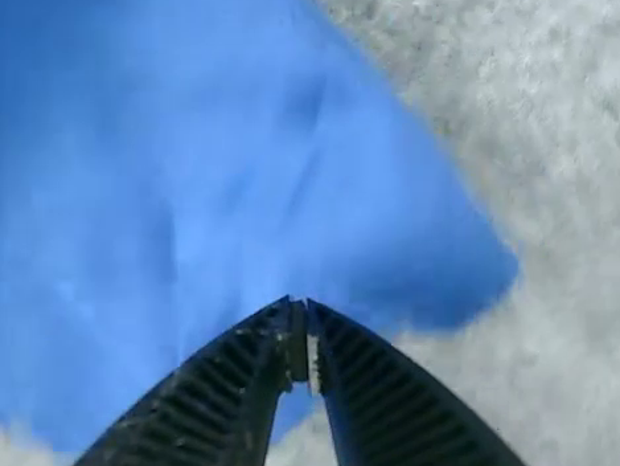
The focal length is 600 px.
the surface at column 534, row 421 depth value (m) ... 0.19
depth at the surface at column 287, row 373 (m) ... 0.12
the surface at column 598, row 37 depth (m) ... 0.14
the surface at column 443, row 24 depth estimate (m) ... 0.15
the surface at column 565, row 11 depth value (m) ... 0.14
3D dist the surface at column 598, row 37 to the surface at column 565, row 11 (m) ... 0.01
